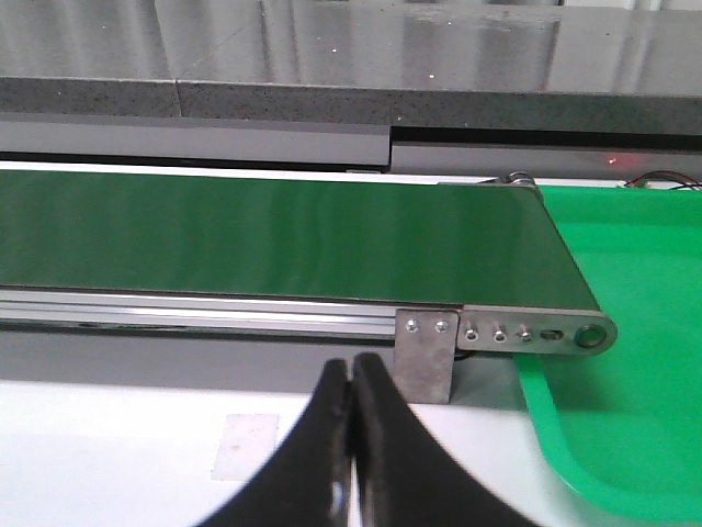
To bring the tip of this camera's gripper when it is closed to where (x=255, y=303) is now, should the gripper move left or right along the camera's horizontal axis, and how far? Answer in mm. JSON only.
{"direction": "left", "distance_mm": 53}

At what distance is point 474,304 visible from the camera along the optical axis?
0.951 feet

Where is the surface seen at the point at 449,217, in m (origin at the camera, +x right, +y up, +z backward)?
(0.070, 0.023, -0.373)

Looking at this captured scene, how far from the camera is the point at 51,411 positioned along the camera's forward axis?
316 mm

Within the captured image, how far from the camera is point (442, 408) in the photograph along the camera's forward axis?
32.1 cm

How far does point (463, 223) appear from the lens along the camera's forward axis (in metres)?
0.366

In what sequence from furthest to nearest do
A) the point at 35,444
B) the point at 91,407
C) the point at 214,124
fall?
the point at 214,124 → the point at 91,407 → the point at 35,444

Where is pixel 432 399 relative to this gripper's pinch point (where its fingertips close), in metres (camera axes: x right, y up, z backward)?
(0.047, -0.056, -0.205)

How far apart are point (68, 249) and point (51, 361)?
78mm

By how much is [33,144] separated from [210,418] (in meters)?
0.469

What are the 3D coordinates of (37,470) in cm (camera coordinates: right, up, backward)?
(-16.1, -11.4, -28.2)

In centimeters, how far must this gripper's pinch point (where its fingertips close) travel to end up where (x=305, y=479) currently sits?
4.7

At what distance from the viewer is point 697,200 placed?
484mm

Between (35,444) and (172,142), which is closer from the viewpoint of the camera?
(35,444)

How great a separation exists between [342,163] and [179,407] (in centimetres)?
36.0

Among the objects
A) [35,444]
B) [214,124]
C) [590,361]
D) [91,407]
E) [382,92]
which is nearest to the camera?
[35,444]

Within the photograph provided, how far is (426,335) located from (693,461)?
155mm

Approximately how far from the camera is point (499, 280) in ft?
1.014

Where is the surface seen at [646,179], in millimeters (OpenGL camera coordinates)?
(311, 74, -568)

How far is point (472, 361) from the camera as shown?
35.4 centimetres

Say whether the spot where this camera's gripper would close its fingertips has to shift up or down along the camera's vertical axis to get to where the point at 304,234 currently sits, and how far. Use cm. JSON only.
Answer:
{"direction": "up", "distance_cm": 4.3}

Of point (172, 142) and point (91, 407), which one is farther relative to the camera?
point (172, 142)

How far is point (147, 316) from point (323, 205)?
142 mm

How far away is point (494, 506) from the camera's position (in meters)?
0.063

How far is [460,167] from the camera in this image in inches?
23.76

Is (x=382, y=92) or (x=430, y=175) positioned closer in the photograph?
(x=382, y=92)

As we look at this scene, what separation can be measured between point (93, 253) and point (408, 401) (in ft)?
0.687
